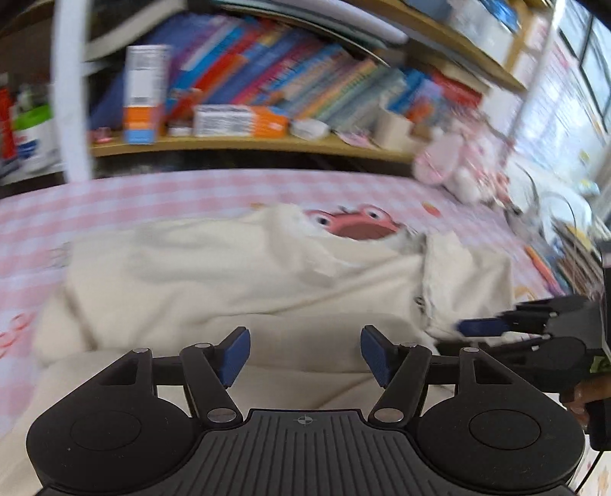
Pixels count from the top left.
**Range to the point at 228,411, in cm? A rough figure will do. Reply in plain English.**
The point at 228,411 is at a depth of 6 centimeters.

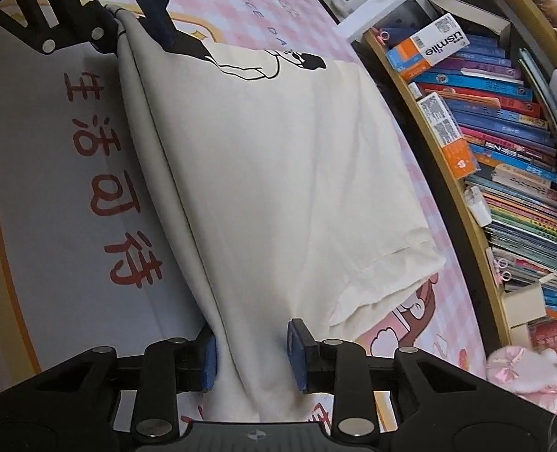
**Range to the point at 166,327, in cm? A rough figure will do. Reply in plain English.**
The point at 166,327 is at a depth of 15 centimeters.

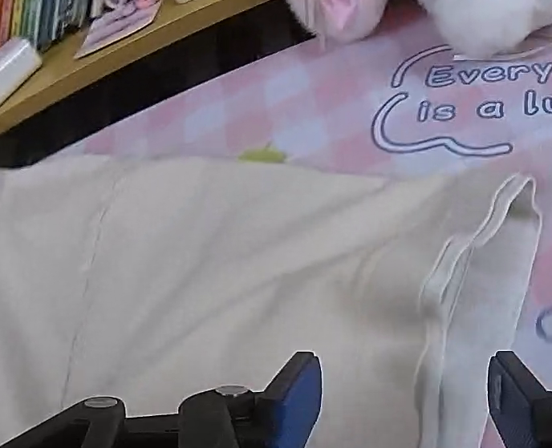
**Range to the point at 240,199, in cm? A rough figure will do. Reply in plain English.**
The point at 240,199 is at a depth of 28 centimeters.

